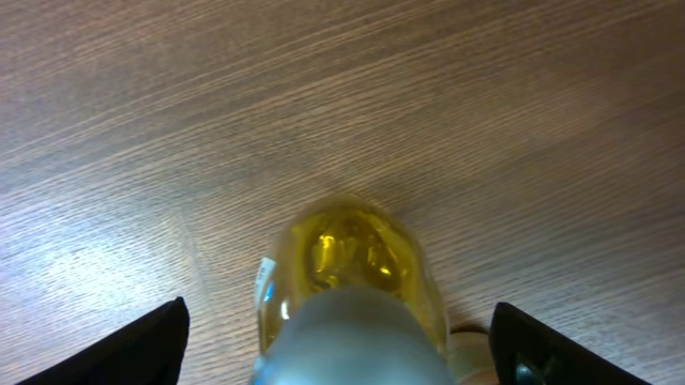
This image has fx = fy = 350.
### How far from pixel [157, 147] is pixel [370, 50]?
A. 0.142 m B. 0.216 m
A.

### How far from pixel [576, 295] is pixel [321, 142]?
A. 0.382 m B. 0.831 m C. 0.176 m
C.

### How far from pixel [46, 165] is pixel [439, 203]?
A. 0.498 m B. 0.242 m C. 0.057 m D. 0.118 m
B.

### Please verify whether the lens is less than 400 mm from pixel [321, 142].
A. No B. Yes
B.

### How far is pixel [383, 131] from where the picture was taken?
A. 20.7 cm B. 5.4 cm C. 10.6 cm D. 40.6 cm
A.

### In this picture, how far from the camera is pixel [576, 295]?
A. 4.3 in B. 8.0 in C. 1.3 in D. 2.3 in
B.

